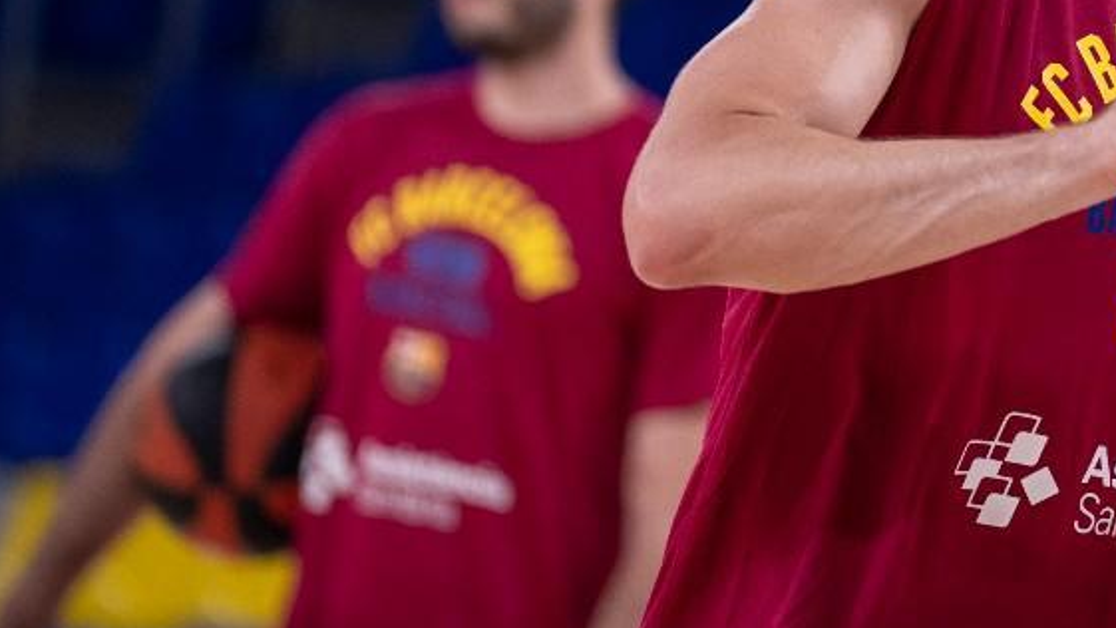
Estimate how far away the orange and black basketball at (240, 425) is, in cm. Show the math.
Opposite edges: (243, 326), (243, 555)
Actual size ≈ 34.4 cm
Size in the image = 555 - 326 = 229 px
Focal length ≈ 6240 px
Depth = focal length * actual size / size in the image = 6240 * 34.4 / 229 = 937.4 cm
